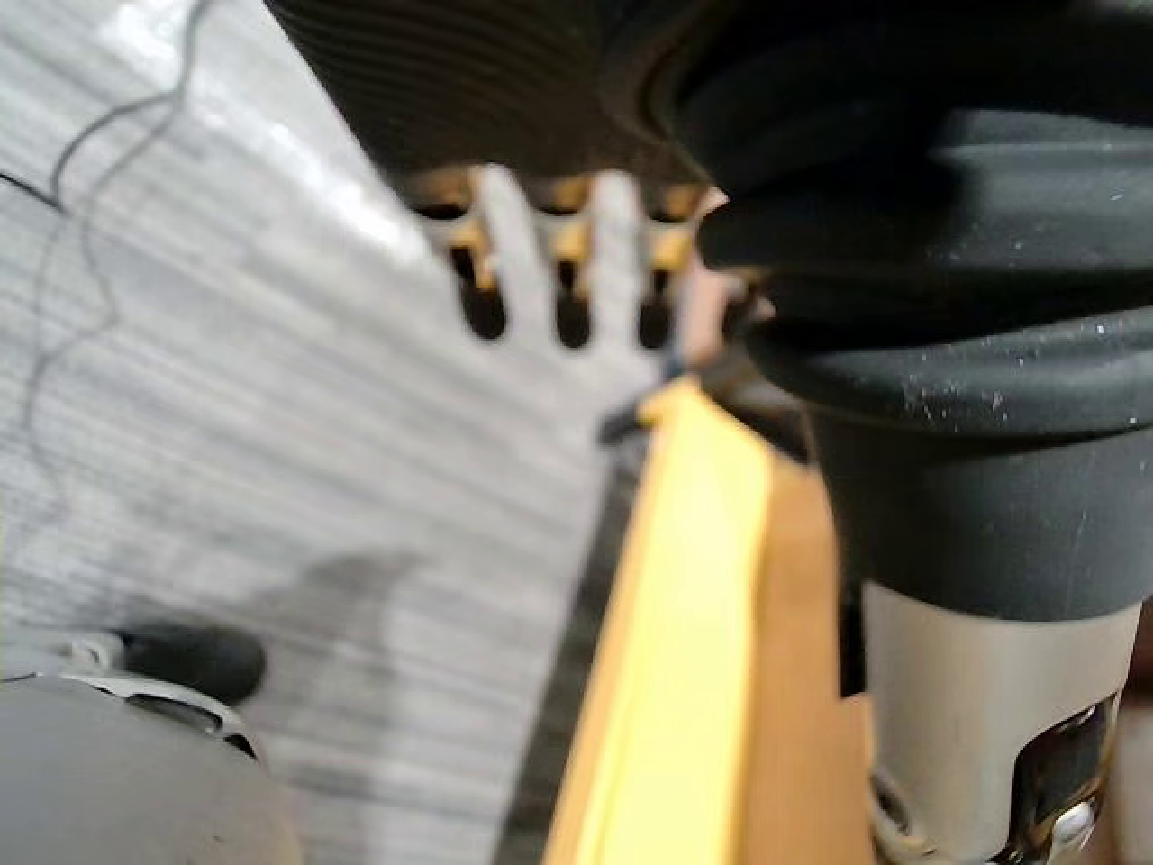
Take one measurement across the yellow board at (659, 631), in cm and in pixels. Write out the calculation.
Real span ≈ 16.5 cm
Endpoints: (605, 619), (755, 652)
Apparent span = √((755 - 605)² + (652 - 619)²) = 154 px
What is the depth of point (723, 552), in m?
0.610
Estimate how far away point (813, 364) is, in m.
0.060
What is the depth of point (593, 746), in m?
0.495
